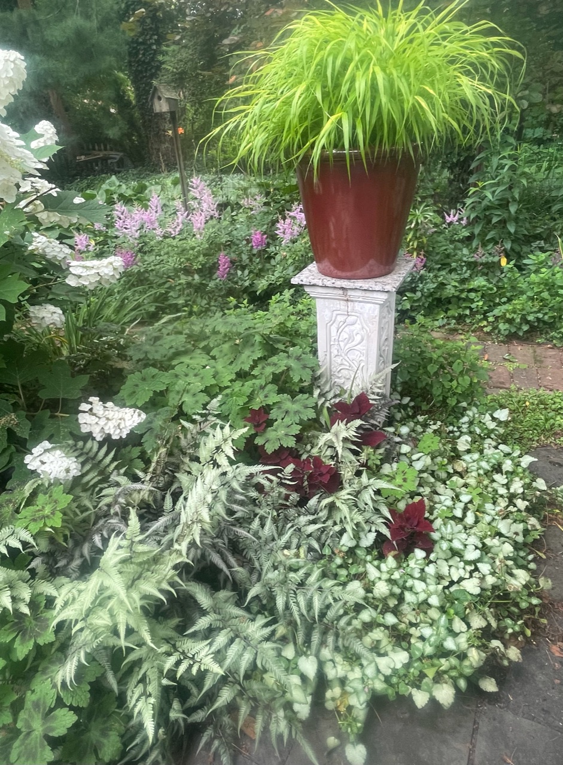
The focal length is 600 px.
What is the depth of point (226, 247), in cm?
339.0
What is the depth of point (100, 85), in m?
2.888
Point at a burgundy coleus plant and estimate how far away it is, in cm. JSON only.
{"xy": [304, 473], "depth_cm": 189.0}
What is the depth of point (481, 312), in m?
3.342
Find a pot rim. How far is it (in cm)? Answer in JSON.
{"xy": [360, 158], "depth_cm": 170.0}
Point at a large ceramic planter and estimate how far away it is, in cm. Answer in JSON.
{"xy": [357, 211], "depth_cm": 179.8}
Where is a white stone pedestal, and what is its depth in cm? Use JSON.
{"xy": [354, 324], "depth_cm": 204.1}
